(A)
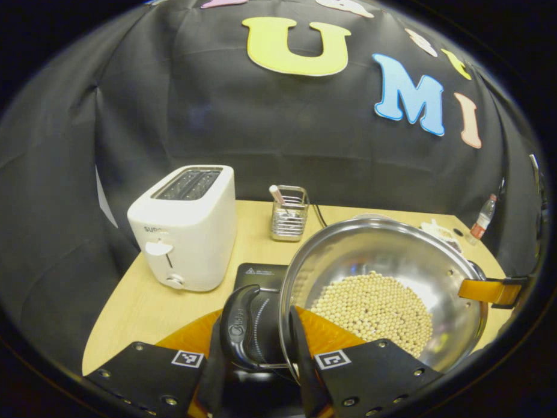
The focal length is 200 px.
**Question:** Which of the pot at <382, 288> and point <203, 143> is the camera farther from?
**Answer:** It would be point <203, 143>.

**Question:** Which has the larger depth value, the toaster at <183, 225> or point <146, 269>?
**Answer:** That's point <146, 269>.

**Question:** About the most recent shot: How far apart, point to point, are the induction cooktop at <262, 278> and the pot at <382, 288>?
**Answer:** I'd say 187 millimetres.

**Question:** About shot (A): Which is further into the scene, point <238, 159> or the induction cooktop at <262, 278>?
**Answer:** Point <238, 159>.

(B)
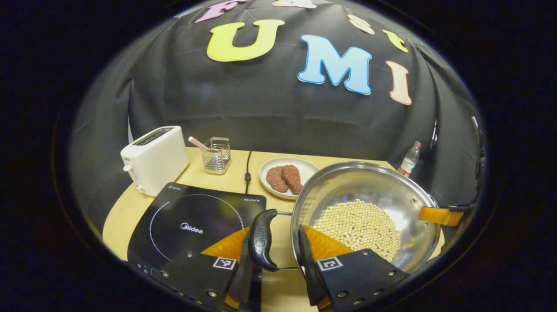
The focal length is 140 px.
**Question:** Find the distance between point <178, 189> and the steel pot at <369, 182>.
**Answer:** It comes to 461 millimetres.

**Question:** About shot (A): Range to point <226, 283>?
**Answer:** About 325 millimetres from the camera.

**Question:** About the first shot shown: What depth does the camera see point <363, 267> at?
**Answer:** I'd say 249 millimetres.

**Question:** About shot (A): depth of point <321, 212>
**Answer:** Roughly 605 millimetres.

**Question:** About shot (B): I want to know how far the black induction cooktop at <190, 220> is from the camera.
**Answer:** Approximately 222 millimetres.

